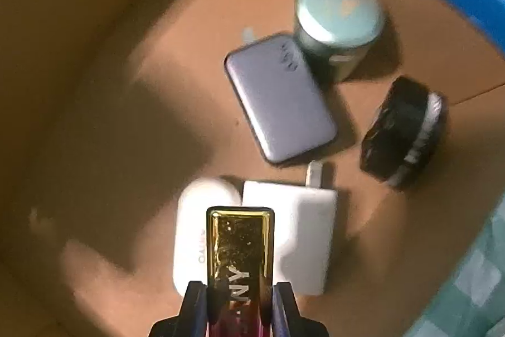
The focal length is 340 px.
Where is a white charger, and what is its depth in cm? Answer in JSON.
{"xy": [304, 209], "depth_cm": 17.9}
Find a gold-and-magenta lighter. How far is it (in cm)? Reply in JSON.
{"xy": [239, 234], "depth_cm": 11.1}
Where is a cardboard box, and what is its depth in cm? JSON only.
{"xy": [72, 86], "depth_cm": 21.5}
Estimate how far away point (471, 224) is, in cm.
9.7
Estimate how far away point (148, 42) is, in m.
0.209
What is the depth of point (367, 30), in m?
0.135
